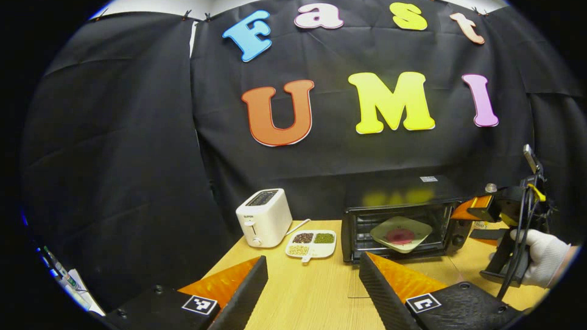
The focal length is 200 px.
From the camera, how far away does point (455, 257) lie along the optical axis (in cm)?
31.5

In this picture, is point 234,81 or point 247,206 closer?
point 247,206

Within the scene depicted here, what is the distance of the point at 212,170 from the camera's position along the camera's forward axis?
0.820 meters

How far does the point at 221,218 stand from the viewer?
83.7cm

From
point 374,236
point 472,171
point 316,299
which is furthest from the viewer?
point 472,171

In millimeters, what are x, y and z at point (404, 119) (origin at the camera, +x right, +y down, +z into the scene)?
(419, -205, 640)

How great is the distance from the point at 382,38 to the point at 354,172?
26.41 inches

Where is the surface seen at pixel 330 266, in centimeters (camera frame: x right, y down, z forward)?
(9.0, 30.1, 43.6)

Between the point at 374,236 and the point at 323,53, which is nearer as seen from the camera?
the point at 374,236

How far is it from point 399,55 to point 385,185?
61.7 cm

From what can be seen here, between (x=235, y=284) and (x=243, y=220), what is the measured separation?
1.558 feet

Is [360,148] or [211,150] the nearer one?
[360,148]

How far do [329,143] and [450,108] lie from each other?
21.51 inches

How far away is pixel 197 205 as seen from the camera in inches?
29.04

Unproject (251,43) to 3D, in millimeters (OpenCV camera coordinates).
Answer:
(-208, -621, 702)

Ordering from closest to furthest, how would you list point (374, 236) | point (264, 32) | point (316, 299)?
1. point (316, 299)
2. point (374, 236)
3. point (264, 32)

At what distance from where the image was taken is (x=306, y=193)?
0.769m

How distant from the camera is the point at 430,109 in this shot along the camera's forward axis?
596 millimetres

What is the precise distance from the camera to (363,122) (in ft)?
2.264

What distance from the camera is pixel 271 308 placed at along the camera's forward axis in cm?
31.5

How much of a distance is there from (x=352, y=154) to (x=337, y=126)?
136mm

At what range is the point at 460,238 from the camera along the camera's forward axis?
302 mm

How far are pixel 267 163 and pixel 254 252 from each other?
395 millimetres
